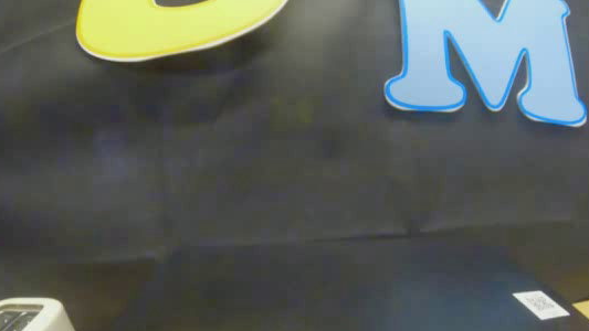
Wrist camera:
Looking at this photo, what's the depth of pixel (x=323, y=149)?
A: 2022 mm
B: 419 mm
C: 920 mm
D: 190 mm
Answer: B
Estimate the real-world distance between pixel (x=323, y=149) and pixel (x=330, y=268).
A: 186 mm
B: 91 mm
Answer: A
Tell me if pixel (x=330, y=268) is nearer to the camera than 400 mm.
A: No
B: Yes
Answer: B
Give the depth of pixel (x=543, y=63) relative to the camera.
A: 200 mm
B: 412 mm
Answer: B
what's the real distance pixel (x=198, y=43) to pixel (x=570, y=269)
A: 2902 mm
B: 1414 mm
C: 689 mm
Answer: C
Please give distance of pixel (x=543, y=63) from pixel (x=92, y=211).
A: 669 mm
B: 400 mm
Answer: A
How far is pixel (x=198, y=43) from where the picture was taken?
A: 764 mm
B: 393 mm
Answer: B
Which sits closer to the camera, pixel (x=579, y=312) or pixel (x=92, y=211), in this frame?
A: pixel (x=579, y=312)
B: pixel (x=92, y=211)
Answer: A
